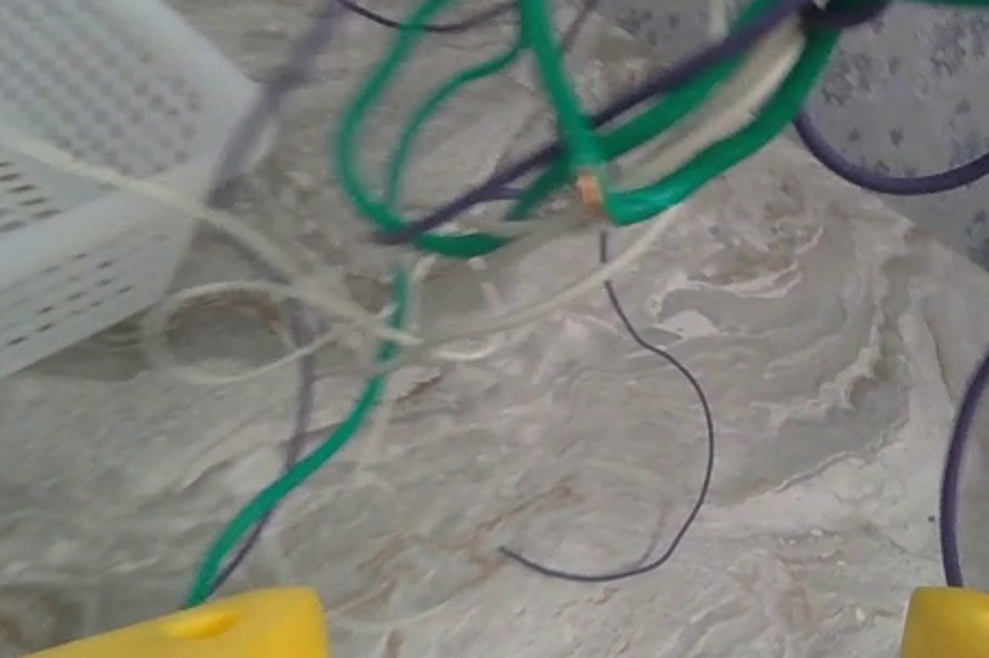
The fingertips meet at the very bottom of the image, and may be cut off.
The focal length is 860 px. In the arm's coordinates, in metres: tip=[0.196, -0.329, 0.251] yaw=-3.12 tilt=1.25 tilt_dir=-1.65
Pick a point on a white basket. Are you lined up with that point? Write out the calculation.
White basket: pixel (22, 27)
Going straight down, the gripper lands: below the picture
Offset right in the picture ≈ -0.226 m
Offset up in the picture ≈ 0.313 m
Picture right, in the arm's axes = (cos(yaw), sin(yaw)) = (cos(-3.12), sin(-3.12)) = (-1.000, -0.022)
Picture up, in the arm's axes = (-sin(yaw), cos(yaw)) = (0.022, -1.000)
Move = offset right × picture right + offset up × picture up = -0.226 × (-1.000, -0.022) + 0.313 × (0.022, -1.000) = (0.233, -0.308) m
Target = tip + move = (0.196, -0.329) + (0.233, -0.308) = (0.429, -0.637) m
Distance to move = √(0.233² + (-0.308)²) = 0.386 m
Lined up (within 0.02 m)? 0.386 ≥ 0.02, so no
